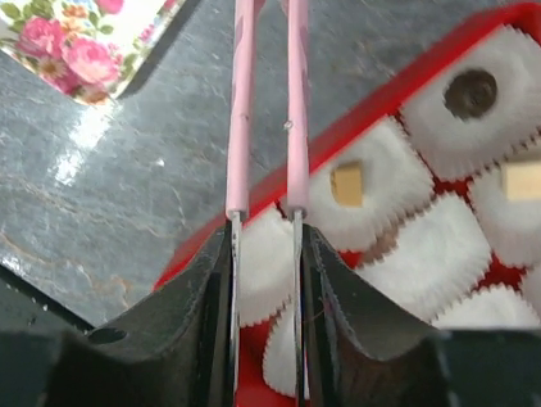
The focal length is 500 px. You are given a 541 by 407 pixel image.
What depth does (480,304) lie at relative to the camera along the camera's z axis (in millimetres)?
307

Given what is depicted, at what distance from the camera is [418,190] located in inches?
11.39

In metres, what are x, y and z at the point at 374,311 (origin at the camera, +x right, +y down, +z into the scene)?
(0.018, 0.018, 0.086)

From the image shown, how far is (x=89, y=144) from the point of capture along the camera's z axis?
0.310 m

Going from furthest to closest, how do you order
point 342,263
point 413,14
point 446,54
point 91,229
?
point 91,229, point 413,14, point 446,54, point 342,263

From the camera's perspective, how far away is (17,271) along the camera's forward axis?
34.0cm

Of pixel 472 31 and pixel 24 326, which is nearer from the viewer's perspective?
pixel 472 31

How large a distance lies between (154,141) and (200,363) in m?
0.238

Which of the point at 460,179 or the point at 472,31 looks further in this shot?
the point at 460,179

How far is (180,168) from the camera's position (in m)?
0.311

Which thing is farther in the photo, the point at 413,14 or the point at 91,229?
the point at 91,229

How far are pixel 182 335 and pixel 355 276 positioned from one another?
0.043 meters

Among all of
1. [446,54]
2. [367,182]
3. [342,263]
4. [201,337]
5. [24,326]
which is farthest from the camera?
[24,326]

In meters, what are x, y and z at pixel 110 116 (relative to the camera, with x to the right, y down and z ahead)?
(-0.098, -0.053, 0.304)

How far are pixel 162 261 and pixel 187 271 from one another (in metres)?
0.230

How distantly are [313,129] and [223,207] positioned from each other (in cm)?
7.5

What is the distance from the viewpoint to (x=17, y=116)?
0.307 meters

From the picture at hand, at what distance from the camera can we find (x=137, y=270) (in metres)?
0.334

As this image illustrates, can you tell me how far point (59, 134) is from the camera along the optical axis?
0.309 m

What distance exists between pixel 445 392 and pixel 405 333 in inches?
1.36

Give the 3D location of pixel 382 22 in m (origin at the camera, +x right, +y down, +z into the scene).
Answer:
(0.064, -0.103, 0.278)

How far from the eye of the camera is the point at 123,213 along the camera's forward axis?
32.2 cm

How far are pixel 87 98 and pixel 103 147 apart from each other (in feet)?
0.115
